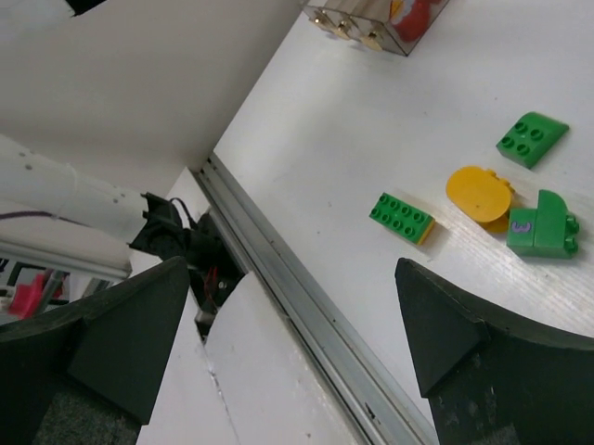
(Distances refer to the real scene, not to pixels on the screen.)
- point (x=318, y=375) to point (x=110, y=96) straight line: 630 mm
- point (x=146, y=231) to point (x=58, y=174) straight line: 127 mm
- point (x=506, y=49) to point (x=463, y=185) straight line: 173 mm
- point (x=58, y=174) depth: 434 mm
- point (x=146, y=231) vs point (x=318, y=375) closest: point (x=318, y=375)
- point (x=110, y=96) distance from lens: 688 mm
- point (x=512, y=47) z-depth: 375 mm
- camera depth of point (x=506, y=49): 379 mm
